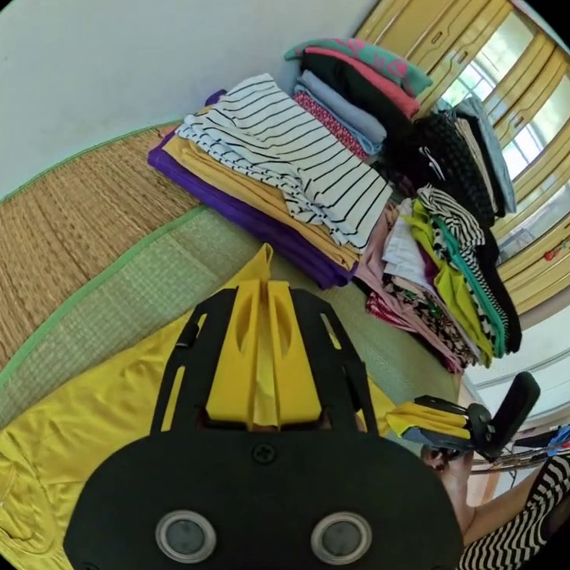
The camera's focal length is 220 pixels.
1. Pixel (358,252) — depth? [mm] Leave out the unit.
259
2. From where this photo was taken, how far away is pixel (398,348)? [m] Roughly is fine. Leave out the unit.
0.35
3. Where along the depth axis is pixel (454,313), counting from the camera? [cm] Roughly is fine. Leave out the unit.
30
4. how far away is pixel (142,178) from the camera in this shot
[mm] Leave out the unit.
257
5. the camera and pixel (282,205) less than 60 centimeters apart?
Yes
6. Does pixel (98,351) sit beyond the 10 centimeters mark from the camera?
Yes
